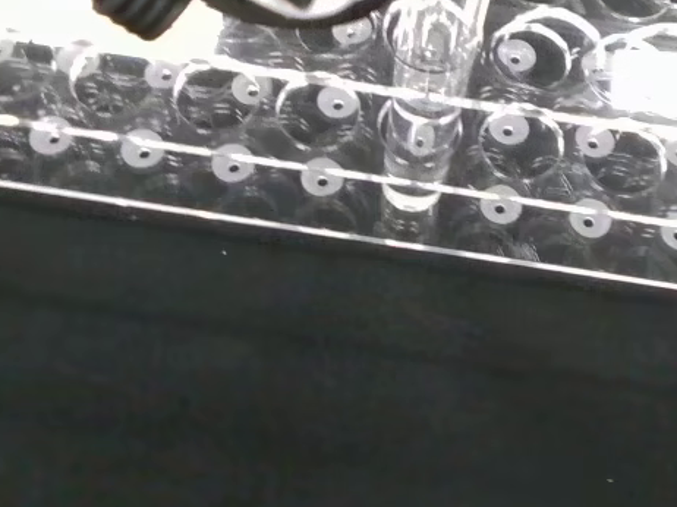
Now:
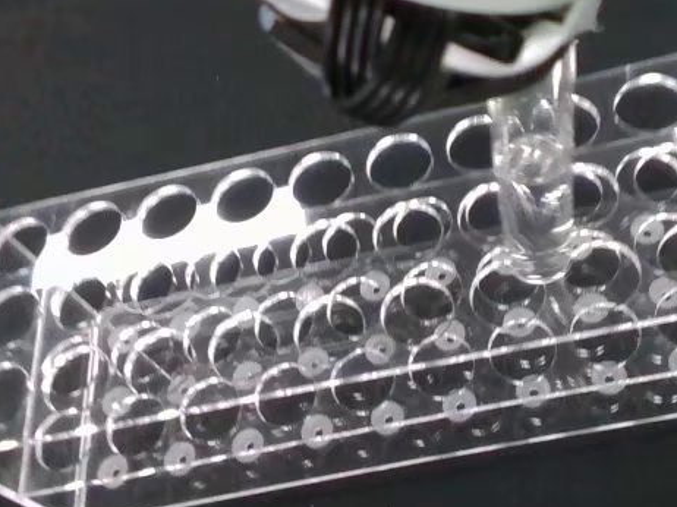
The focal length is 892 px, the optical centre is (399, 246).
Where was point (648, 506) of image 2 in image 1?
[491, 350]
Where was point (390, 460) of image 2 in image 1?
[222, 211]
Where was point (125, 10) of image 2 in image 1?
out of view
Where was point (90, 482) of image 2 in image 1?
out of view
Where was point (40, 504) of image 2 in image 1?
out of view
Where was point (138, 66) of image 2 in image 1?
out of view
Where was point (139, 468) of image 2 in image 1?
out of view
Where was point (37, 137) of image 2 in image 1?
out of view
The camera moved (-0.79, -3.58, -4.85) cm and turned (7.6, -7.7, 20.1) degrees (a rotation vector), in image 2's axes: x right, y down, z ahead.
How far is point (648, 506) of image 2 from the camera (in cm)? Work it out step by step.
In image 1: (491, 350)
Lens distortion: small
With the camera's turn undone = (491, 350) rotated by (-7.6, 7.7, -20.1) degrees = (669, 413)
Disparity in y = 413 - 506 = -93 px
Pixels from centre = 413 - 246 = 167 px
Depth = (focal length * move down - pixels from centre * move ahead) / disparity = (892 * (-3.58) - 167 * (-4.85)) / (-93) = (-3193.36 - (-809.95)) / (-93) = -2383.41 / (-93) = 25.6 cm
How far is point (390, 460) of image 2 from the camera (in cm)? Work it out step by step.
In image 1: (222, 211)
Lens distortion: small
With the camera's turn undone = (222, 211) rotated by (-7.6, 7.7, -20.1) degrees = (360, 369)
Disparity in y = 369 - 460 = -91 px
Pixels from centre = 369 - 246 = 123 px
Depth = (focal length * move down - pixels from centre * move ahead) / disparity = (892 * (-3.58) - 123 * (-4.85)) / (-91) = (-3193.36 - (-596.55)) / (-91) = -2596.81 / (-91) = 28.5 cm
